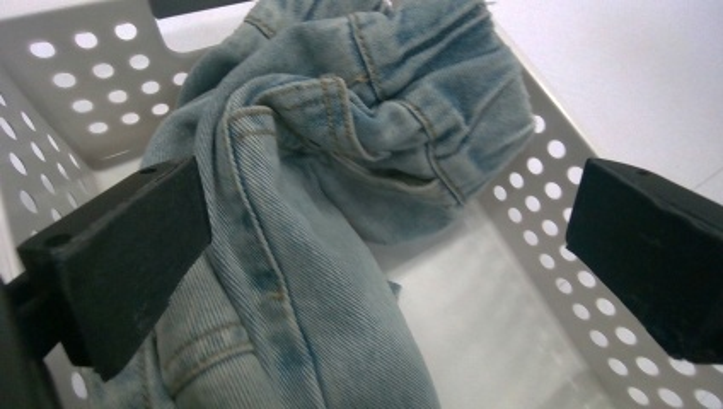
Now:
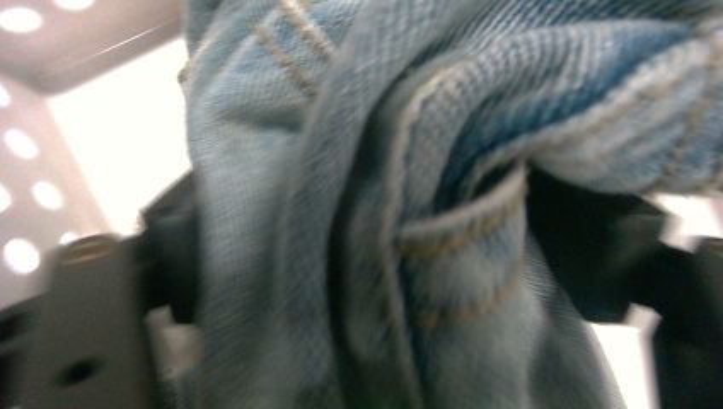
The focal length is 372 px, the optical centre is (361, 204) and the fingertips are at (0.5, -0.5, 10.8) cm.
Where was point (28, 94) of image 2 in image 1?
[86, 168]
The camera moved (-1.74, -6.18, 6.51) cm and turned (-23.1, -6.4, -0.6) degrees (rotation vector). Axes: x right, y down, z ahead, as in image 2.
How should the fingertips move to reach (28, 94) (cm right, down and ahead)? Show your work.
Same point in image 1: (86, 168)
Lens distortion: small
Without the rotation = (86, 168) rotated by (23.1, 6.4, 0.6) degrees = (117, 8)
Disparity in x = 117 − 28 = 89 px
Pixels from centre = 117 − 361 = -244 px
Depth = (focal length × move right − pixels from centre × move ahead) ÷ disparity = (372 × (-1.74) − (-244) × 6.51) ÷ 89 = (-647.28 − (-1588.44)) ÷ 89 = 941.16 ÷ 89 = 10.6 cm
Right of the camera = (x − centre x) × depth ÷ focal length = (28 − 361) × 10.6 ÷ 372 = -9.5 cm
Down from the camera = (y − centre y) × depth ÷ focal length = (94 − 204) × 10.6 ÷ 372 = -3.1 cm
From the fingertips = (right, down, depth) − fingertips = (-9.5, -3.1, 10.6) − (0.5, -0.5, 10.8) = (-10.0, -2.6, -0.2) cm
Would closing now pinch that exact spot? no
